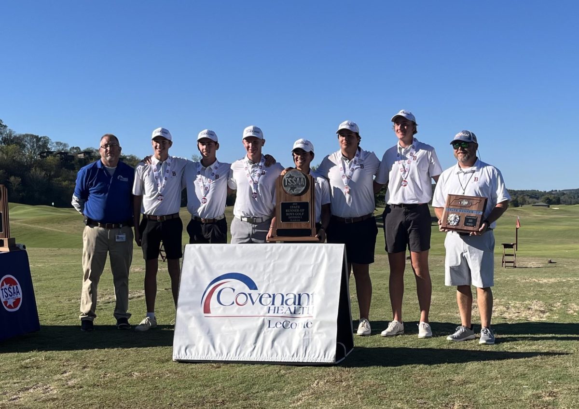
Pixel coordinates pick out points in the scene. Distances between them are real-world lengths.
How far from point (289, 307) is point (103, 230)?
304 cm

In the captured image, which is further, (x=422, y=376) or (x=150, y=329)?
(x=150, y=329)

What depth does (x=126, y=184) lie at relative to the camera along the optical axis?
686 cm

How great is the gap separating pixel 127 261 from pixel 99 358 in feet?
6.47

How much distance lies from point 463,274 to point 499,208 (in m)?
0.83

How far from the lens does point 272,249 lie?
518 cm

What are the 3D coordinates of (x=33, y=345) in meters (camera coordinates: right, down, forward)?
(-2.72, 1.50, 5.74)

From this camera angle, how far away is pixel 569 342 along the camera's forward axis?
5.52 meters

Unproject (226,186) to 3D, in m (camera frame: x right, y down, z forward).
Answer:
(-0.76, -0.22, 6.50)

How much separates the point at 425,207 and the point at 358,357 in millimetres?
2027

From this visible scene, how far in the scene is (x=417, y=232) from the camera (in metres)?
6.11

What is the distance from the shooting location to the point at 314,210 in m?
5.69

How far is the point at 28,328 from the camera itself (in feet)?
20.3

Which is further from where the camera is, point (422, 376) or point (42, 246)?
point (42, 246)

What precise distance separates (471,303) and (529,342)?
69 cm

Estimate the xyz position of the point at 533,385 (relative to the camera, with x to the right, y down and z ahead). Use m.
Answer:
(1.83, 1.35, 4.05)

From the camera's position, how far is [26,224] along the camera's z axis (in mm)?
36656

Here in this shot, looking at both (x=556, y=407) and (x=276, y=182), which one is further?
(x=276, y=182)

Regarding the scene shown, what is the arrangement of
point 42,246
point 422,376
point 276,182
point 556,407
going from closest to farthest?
point 556,407 < point 422,376 < point 276,182 < point 42,246

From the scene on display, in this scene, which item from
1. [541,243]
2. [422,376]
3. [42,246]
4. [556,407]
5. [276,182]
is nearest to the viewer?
[556,407]

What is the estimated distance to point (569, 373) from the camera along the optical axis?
14.3 ft

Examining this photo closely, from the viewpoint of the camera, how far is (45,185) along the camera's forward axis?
245ft

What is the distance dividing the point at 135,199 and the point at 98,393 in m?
3.19
